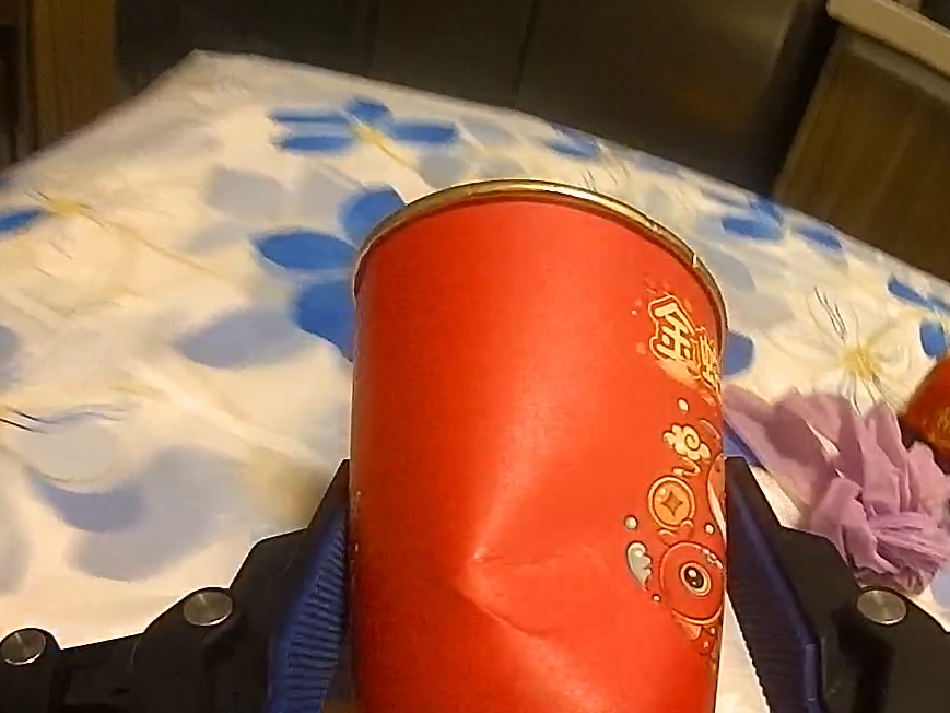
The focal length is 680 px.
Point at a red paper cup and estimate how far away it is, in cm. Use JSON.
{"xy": [538, 339], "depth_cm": 9.5}
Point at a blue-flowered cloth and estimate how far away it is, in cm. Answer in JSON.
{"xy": [53, 413], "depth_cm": 14.8}
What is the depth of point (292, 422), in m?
0.18
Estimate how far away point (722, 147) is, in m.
0.82
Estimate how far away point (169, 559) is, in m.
0.13
